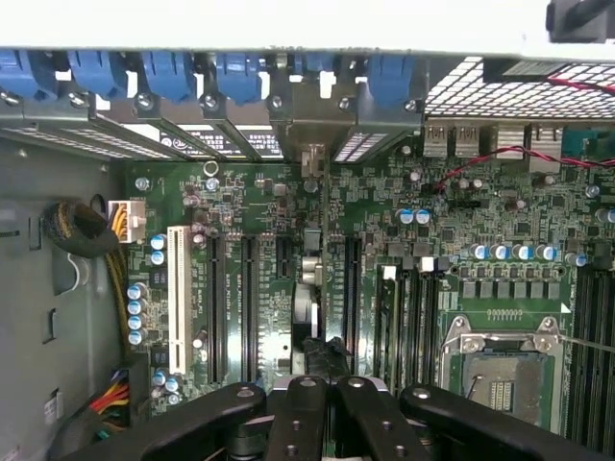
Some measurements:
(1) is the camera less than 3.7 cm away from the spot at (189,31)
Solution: Nope.
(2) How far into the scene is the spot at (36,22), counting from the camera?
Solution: 7.2 cm.
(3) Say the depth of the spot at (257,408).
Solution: 9.0 cm.
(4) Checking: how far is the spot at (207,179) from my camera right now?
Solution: 22.4 cm.
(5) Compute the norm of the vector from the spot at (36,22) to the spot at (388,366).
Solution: 22.5 cm.
